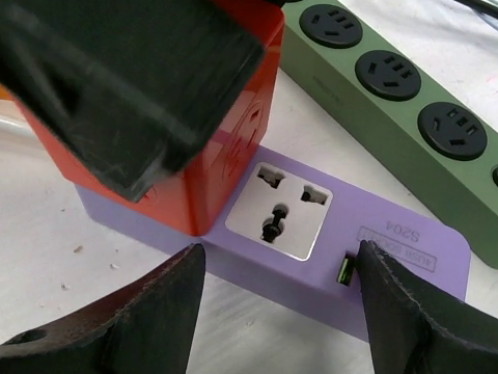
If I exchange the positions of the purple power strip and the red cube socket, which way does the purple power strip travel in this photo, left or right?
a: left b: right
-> a
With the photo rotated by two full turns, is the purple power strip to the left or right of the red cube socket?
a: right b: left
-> a
